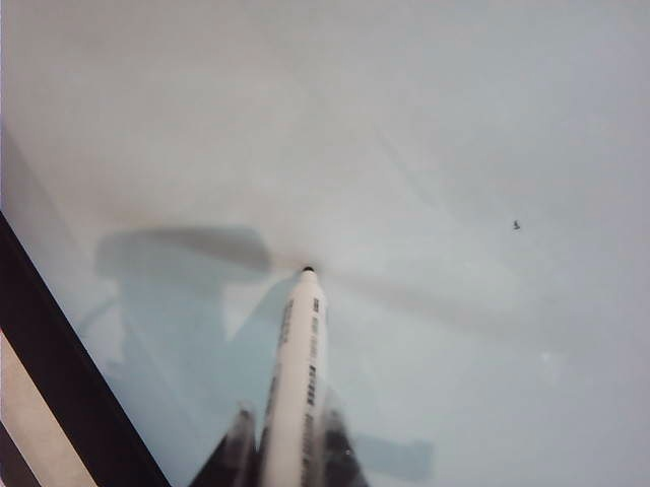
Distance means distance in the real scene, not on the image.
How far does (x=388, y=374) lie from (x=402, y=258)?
5.0 centimetres

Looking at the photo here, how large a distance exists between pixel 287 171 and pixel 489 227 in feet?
0.250

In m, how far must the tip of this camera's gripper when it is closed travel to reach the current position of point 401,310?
0.080

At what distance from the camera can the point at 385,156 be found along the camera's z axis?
152mm

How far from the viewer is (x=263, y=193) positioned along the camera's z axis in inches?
7.26

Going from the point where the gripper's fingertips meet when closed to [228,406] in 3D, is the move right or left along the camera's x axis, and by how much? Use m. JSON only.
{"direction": "left", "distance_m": 0.044}

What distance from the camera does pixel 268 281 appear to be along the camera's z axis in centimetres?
19.7

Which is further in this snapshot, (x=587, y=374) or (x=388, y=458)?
(x=388, y=458)

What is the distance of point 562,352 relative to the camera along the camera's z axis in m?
0.142

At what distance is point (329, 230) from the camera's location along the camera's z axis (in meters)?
0.173

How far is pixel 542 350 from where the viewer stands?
144 mm

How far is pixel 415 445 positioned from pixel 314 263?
3.23 inches

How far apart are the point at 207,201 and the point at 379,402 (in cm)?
11.1

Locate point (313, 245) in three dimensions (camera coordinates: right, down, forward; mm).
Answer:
(-7, 1, 179)

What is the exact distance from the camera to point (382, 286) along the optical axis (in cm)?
16.8

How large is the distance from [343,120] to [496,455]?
0.421 ft

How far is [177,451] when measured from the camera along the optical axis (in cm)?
27.8

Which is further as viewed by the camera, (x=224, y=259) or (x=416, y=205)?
(x=224, y=259)

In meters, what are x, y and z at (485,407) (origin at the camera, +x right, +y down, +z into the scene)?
(0.053, 0.057, 0.160)

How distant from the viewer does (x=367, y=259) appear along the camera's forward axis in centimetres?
16.8

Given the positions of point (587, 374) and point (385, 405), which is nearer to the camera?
point (587, 374)

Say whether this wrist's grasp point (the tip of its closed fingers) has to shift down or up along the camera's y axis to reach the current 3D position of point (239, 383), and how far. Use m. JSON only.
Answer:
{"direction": "down", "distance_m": 0.032}

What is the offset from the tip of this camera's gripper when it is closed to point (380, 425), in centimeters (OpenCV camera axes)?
(2.9, 3.8, 9.3)

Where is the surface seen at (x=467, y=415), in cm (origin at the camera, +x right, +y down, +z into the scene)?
(4.9, 6.2, 16.5)

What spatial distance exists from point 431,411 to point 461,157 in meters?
0.095
